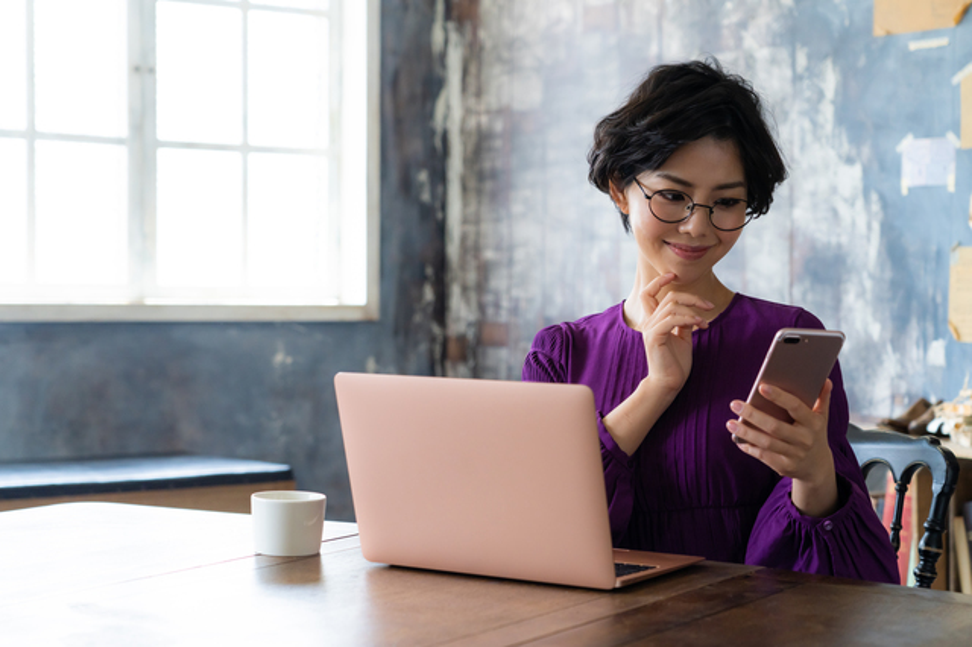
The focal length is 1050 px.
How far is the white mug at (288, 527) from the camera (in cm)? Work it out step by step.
Opposite edges: (251, 523), (323, 523)
Real span ≈ 9.7 cm
Apparent span = 323 - 251 = 72 px
Depth = focal length · real span / apparent span = 1050 · 9.7 / 72 = 141.5 cm
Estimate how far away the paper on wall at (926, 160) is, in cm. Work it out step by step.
Opposite edges: (907, 134), (907, 194)
Real span ≈ 16.7 cm
Apparent span = 194 - 134 = 60 px
Depth = focal length · real span / apparent span = 1050 · 16.7 / 60 = 292.2 cm
